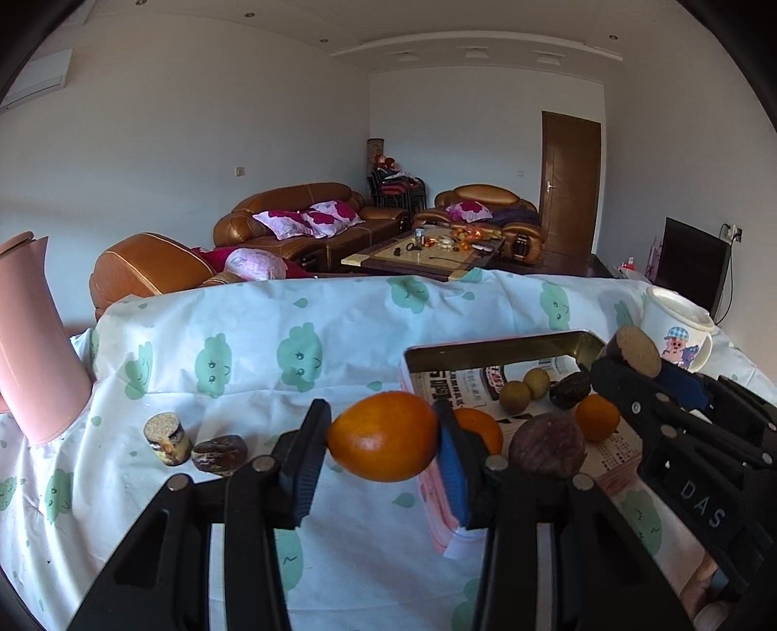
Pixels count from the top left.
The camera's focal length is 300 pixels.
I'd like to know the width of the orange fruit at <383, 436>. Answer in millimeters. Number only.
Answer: 39
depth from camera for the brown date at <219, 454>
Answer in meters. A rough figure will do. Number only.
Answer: 0.16
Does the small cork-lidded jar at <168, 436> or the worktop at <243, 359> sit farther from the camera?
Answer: worktop
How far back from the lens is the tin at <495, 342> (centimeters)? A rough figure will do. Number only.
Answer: 24
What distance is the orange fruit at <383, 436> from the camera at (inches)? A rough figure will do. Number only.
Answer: 4
